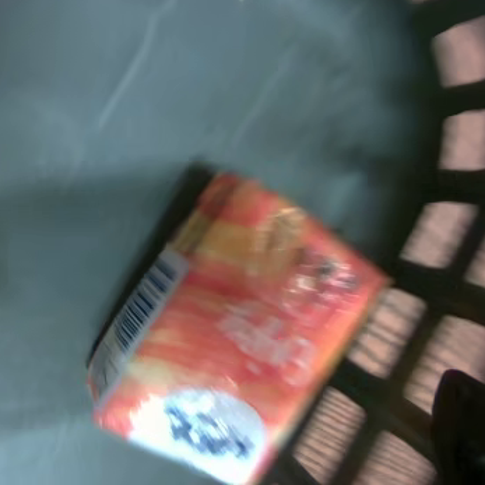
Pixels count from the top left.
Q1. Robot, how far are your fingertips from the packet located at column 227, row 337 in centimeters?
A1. 2 cm

